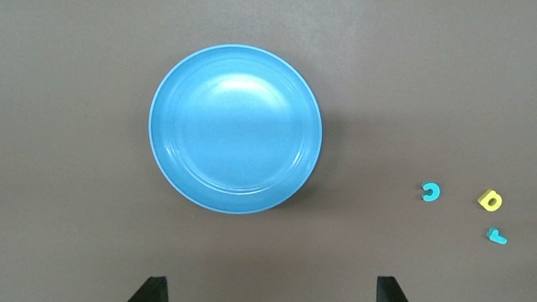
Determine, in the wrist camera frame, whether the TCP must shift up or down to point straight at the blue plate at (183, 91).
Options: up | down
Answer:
up
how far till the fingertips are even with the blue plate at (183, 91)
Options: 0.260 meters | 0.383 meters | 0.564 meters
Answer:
0.260 meters
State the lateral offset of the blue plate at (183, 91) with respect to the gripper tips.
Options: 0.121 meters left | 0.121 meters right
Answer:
0.121 meters left
